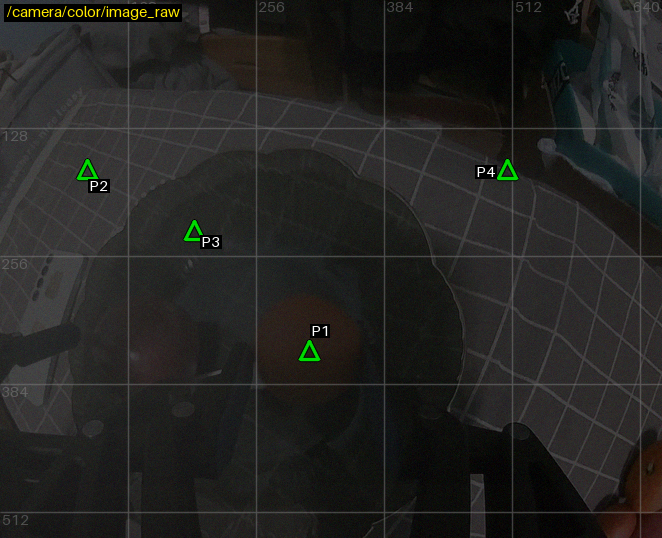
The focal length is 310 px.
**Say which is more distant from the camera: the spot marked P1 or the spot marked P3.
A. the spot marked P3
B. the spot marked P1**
A. the spot marked P3

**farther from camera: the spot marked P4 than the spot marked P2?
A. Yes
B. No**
B. No

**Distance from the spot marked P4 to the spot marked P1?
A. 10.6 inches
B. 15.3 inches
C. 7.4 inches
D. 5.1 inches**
C. 7.4 inches

